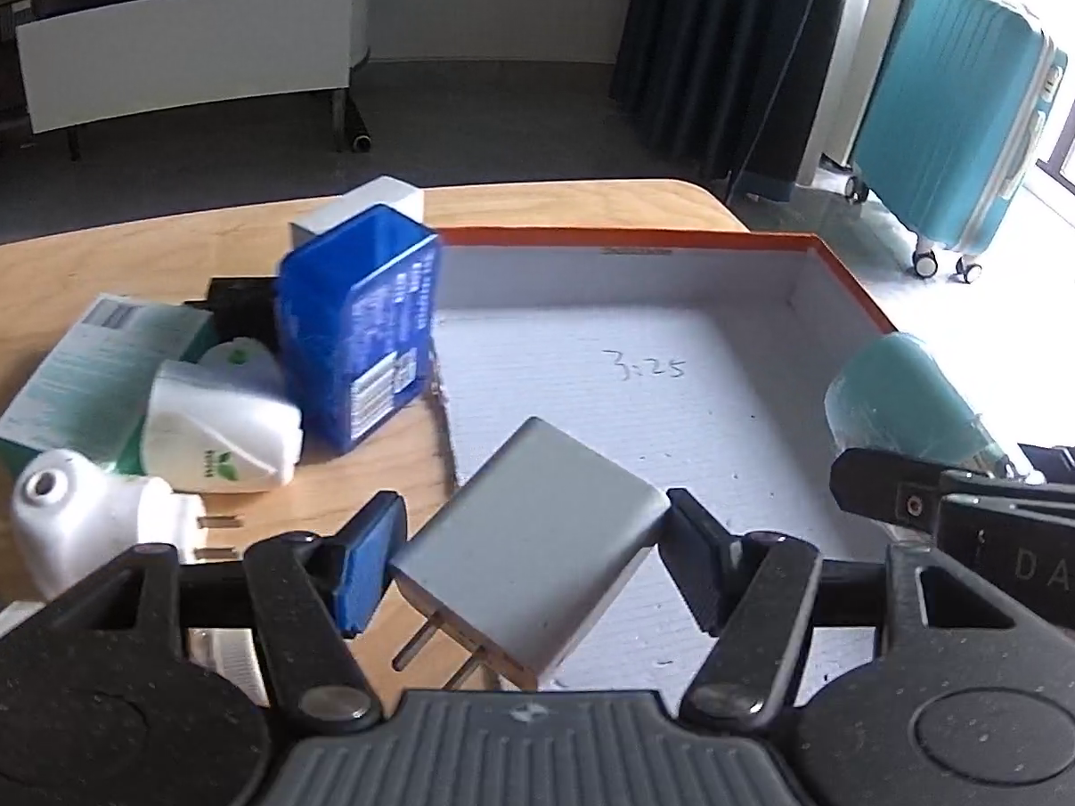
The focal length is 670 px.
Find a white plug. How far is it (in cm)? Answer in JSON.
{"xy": [81, 516], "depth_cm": 16.1}
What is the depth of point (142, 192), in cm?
106.6
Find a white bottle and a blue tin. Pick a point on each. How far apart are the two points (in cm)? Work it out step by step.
White bottle: pixel (223, 426), depth ≈ 21.1 cm
Blue tin: pixel (357, 332), depth ≈ 22.0 cm
Offset in the image plane ≈ 5.7 cm
Depth offset = 22.0 - 21.1 = 0.9 cm
Distance = √(offset in the image plane² + depth offset²) = √(5.7² + 0.9²) = 5.8 cm
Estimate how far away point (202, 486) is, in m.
0.214
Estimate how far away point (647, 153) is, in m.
1.422
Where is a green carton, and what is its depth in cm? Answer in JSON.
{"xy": [91, 374], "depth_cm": 22.8}
